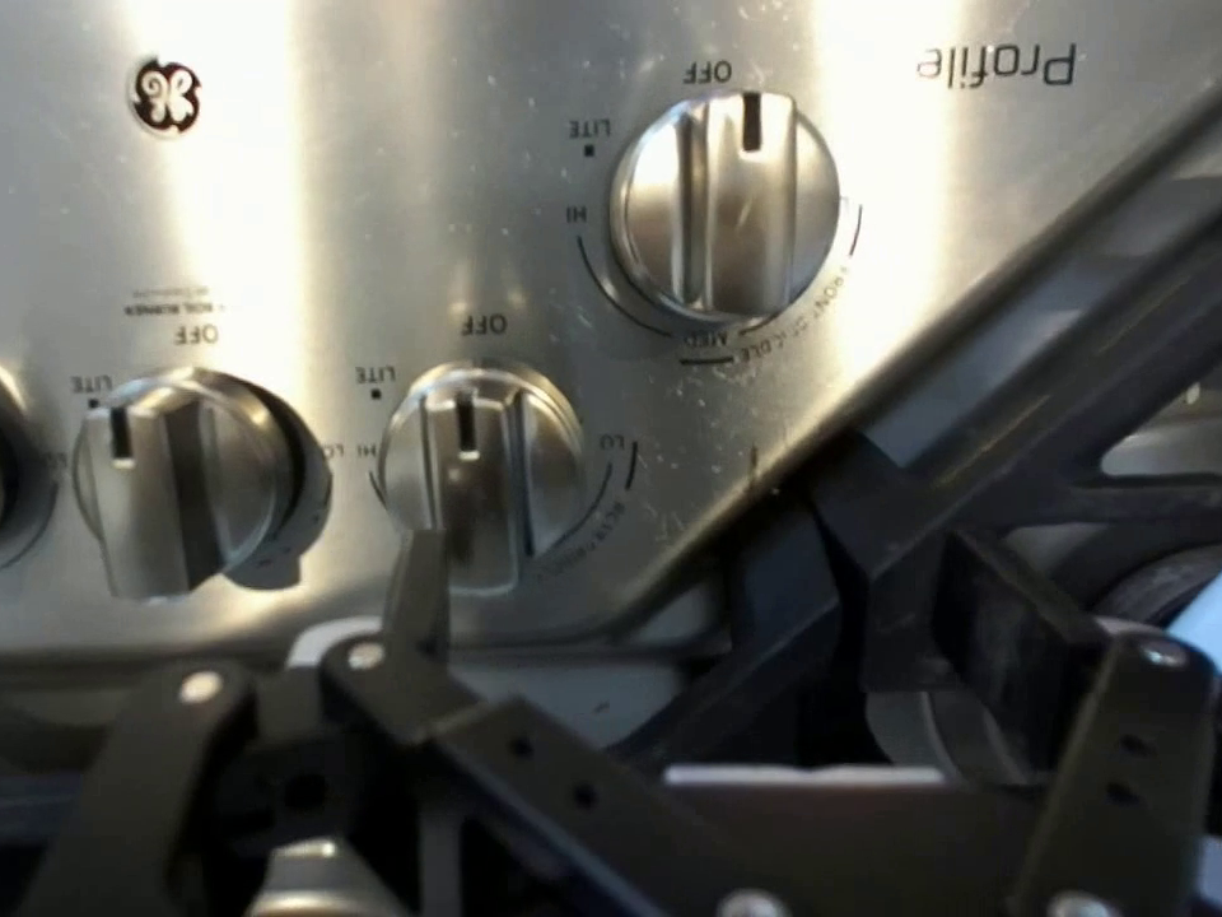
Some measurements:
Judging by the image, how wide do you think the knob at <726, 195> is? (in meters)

0.042

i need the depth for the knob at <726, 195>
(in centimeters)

15.9

